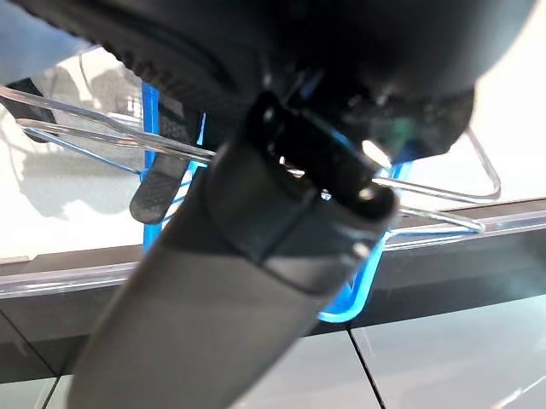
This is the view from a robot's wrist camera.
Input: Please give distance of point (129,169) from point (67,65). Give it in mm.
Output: 200 millimetres
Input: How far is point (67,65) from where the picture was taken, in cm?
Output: 43.6 centimetres
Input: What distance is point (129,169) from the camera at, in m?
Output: 0.541 metres
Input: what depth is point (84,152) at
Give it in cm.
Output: 51.1 centimetres
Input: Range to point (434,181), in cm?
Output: 69.4 centimetres
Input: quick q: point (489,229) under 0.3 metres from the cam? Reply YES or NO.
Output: NO
